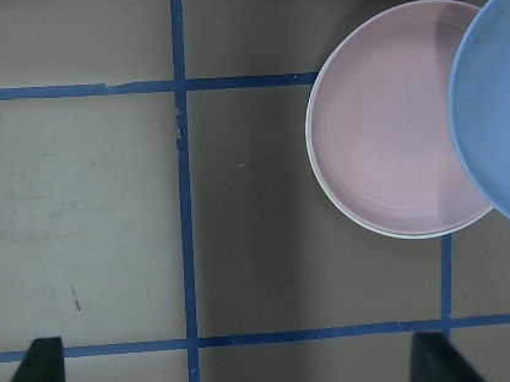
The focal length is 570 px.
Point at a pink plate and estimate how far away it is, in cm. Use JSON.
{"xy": [384, 159], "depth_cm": 51.1}
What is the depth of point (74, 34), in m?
0.489
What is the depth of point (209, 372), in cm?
53.7
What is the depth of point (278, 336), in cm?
53.6
